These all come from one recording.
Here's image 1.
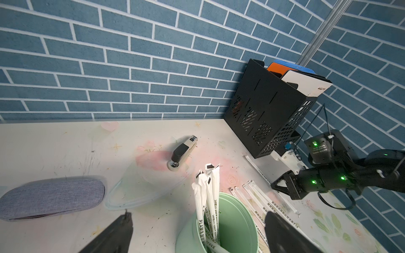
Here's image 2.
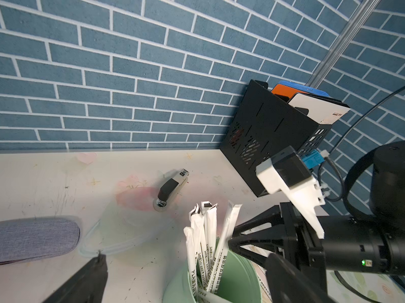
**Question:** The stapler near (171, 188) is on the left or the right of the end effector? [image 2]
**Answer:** Left

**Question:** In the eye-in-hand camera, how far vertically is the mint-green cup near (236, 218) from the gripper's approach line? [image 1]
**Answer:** Down by 15.1 centimeters

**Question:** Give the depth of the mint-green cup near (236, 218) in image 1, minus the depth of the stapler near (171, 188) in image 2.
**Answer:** -17.3 centimeters

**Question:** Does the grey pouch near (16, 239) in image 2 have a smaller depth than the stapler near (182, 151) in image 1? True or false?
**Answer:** True

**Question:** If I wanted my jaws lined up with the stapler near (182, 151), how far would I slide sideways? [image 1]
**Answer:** Left by 4.7 centimeters

